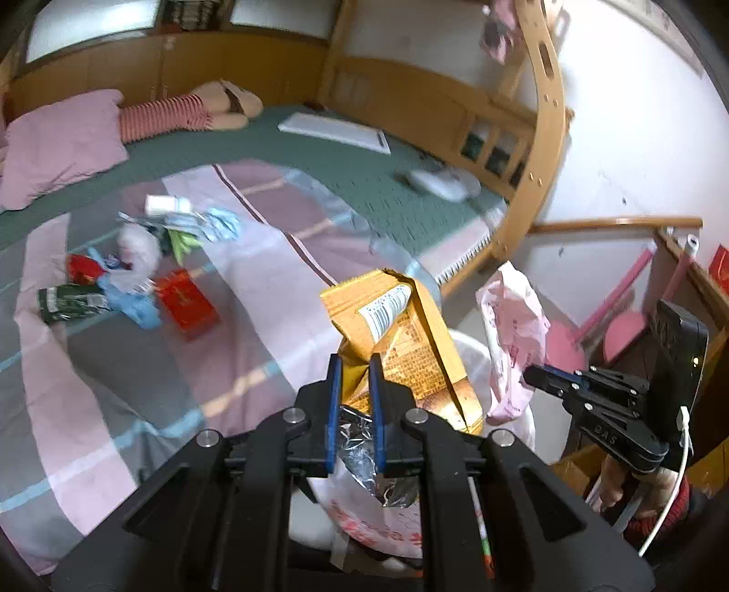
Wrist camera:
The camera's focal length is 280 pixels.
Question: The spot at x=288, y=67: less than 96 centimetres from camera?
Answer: No.

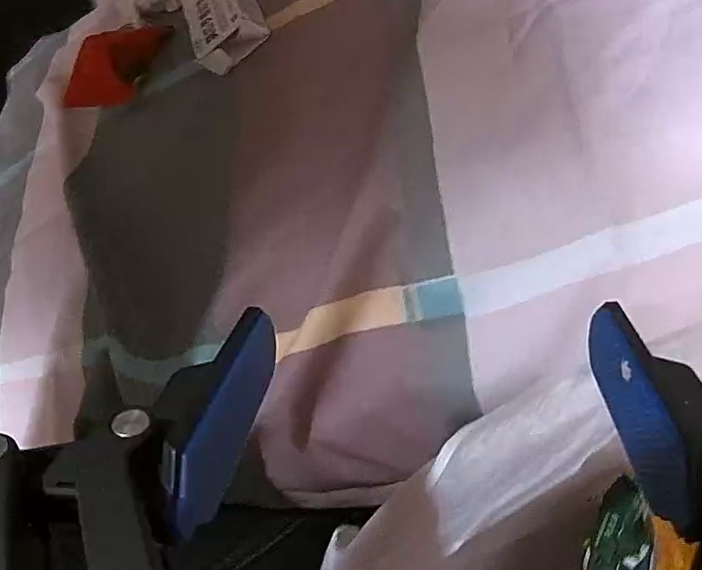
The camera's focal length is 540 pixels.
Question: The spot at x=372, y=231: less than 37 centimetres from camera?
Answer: Yes.

